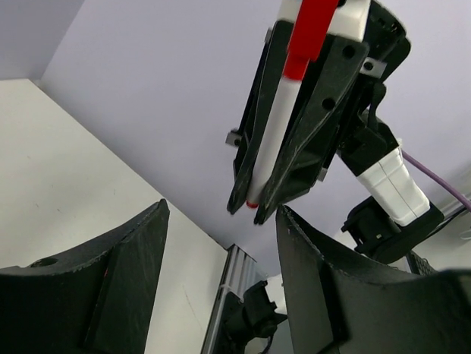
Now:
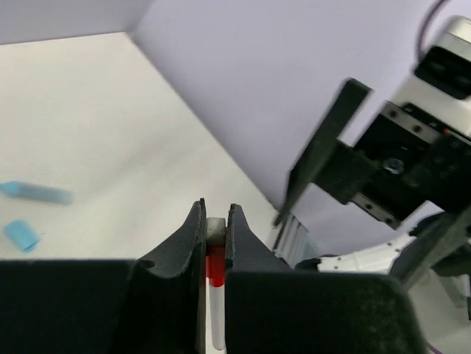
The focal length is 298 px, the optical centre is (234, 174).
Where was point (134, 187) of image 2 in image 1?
[42, 236]
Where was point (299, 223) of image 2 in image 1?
[245, 254]
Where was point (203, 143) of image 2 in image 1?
[128, 184]
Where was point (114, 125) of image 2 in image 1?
[13, 171]
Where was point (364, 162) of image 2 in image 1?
moved
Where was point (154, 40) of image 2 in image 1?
[63, 86]
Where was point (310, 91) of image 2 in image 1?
[229, 117]
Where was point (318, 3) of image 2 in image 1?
[222, 34]
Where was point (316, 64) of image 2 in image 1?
[230, 91]
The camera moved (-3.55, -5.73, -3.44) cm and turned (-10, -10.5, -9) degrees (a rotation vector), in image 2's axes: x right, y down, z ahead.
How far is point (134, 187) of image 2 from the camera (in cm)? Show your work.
In image 1: (42, 236)
Lens distortion: small
With the camera's turn undone = (42, 236) rotated by (10, 10.5, 9) degrees = (111, 157)
Shift in y = 157 - 187 = -30 px
Pixels from centre = 157 - 174 = -17 px
Depth = (focal length * move down - pixels from centre * move ahead) / shift = (298 * (-5.73) - (-17) * (-3.44)) / (-30) = (-1707.54 - 58.48) / (-30) = -1766.02 / (-30) = 58.9 cm
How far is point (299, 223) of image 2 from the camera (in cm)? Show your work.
In image 1: (245, 254)
Lens distortion: small
With the camera's turn undone = (245, 254) rotated by (10, 10.5, 9) degrees = (291, 206)
Shift in y = 206 - 223 = -17 px
Pixels from centre = 206 - 174 = 32 px
Depth = (focal length * move down - pixels from centre * move ahead) / shift = (298 * (-5.73) - 32 * (-3.44)) / (-17) = (-1707.54 - (-110.08)) / (-17) = -1597.46 / (-17) = 94.0 cm
